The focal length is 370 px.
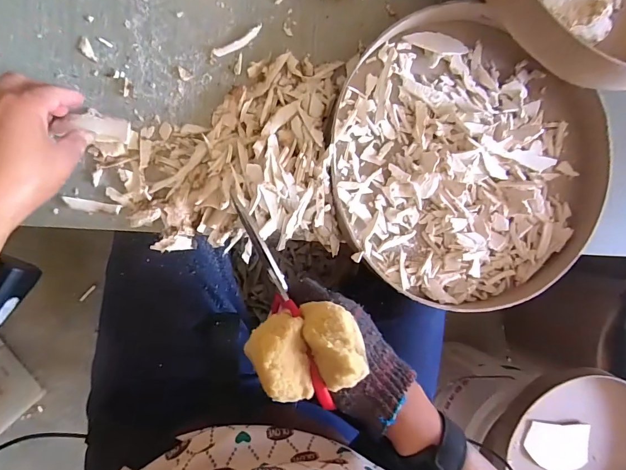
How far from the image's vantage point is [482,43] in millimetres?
393

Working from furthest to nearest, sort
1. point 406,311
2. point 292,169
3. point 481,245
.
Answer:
point 406,311, point 481,245, point 292,169

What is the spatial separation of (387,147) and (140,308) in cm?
30.8

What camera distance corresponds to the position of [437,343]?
45.8 cm

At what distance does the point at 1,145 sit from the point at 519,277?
0.483 m

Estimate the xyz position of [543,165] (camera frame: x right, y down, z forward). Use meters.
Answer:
(0.253, -0.076, 0.398)

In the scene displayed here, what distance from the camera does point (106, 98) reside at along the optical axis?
0.358 meters

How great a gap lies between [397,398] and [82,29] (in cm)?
42.8

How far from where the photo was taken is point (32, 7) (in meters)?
0.344

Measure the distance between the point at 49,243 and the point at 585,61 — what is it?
1046mm

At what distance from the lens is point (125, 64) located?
0.357 metres

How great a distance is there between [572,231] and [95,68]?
522 mm

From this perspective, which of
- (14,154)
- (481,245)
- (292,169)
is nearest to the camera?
(14,154)

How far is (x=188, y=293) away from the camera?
412 mm

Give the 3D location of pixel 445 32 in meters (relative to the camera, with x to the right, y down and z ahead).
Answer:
(0.141, -0.215, 0.387)

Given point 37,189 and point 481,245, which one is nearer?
point 37,189

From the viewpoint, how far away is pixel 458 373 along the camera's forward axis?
0.774 m

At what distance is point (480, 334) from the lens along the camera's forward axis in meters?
1.026

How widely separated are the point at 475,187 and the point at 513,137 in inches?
2.54

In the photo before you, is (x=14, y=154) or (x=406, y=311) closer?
(x=14, y=154)

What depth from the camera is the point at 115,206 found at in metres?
0.363

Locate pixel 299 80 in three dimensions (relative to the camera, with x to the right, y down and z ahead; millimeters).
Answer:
(-13, -158, 377)

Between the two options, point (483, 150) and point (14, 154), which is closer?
point (14, 154)
